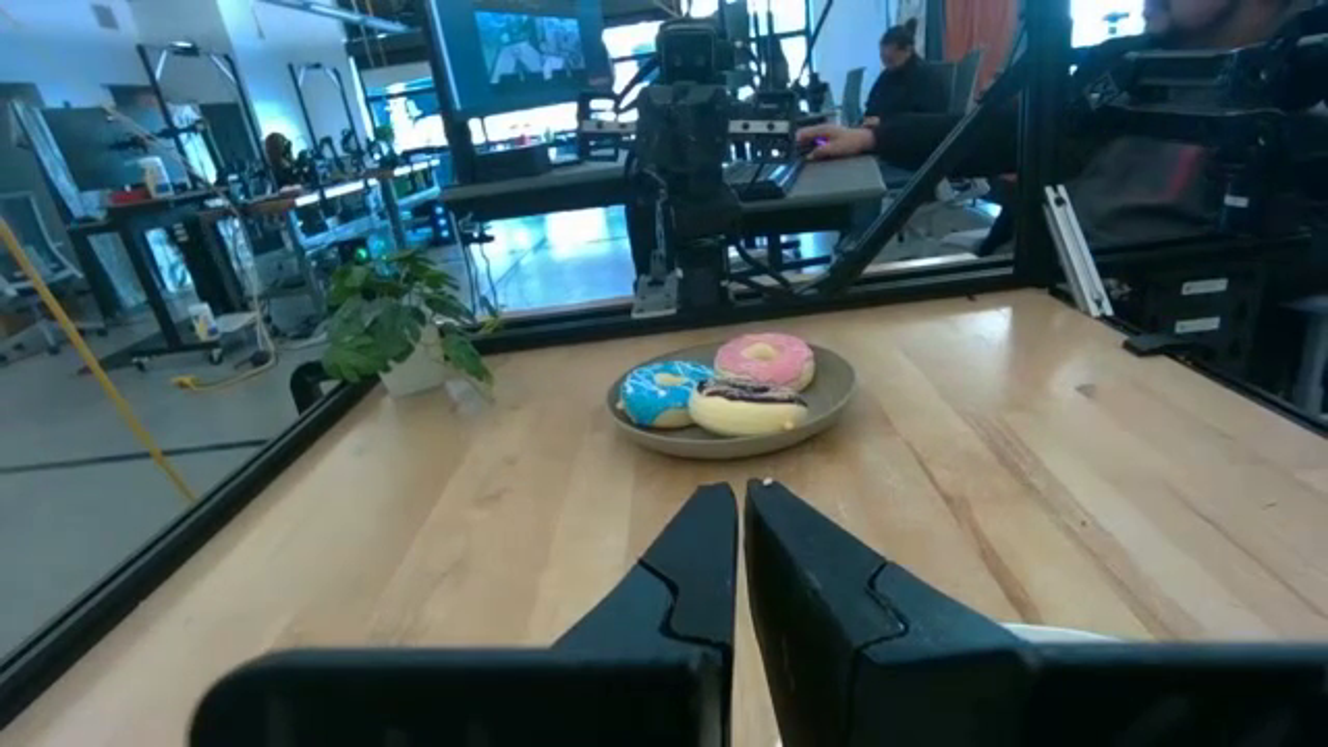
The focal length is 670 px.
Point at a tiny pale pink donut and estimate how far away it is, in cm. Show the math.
Pixel: (768, 360)
Edge pixels: (719, 351), (814, 365)
Apparent size = √((814 - 719)² + (365 - 351)²) = 96 px
Physical size ≈ 7.5 cm
Depth = focal length × physical size / apparent size = 670 × 7.5 / 96 = 52.3 cm
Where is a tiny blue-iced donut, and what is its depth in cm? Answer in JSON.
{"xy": [652, 397], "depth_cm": 49.6}
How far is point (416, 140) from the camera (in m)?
4.29
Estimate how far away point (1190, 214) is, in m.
0.70
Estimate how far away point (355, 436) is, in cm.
58.7
